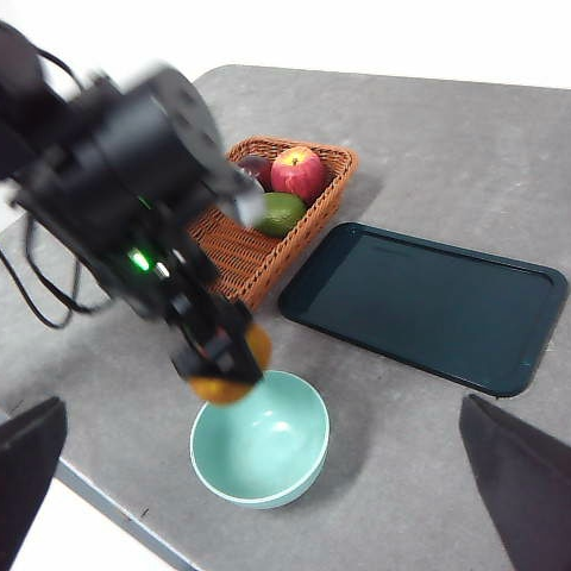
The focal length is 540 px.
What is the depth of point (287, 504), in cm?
45.8
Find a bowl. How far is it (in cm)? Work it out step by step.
Location: (262, 455)
Opposite edges: (199, 478), (328, 411)
Apparent size = √((328 - 199)² + (478 - 411)²) = 145 px
Physical size ≈ 11.8 cm
Depth = focal length · physical size / apparent size = 540 · 11.8 / 145 = 43.9 cm
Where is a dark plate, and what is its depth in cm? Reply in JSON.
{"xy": [422, 305], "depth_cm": 56.2}
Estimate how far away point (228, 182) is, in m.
0.322
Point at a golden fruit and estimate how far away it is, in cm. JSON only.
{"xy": [281, 215], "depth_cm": 64.1}
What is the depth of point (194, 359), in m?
0.370
